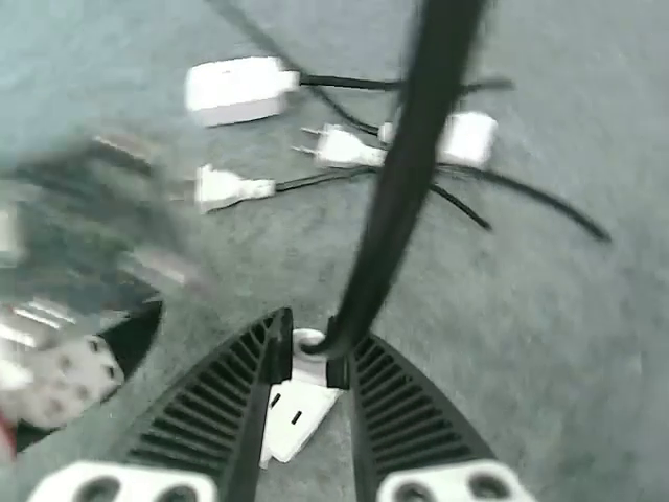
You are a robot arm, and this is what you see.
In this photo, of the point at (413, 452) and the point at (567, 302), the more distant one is the point at (567, 302).
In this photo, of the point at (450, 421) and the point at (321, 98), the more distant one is the point at (321, 98).
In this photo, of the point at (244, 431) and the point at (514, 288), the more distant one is the point at (514, 288).
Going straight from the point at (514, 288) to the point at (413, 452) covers 7.3 inches.
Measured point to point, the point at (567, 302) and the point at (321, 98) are 7.4 inches apart.
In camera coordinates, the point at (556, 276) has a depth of 9.9 inches.
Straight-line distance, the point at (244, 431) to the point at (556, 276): 8.3 inches.
